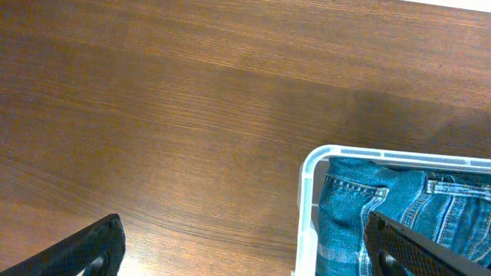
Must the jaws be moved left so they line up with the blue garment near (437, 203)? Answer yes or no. no
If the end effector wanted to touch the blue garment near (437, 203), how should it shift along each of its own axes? right by 204 mm; down by 105 mm; forward by 135 mm
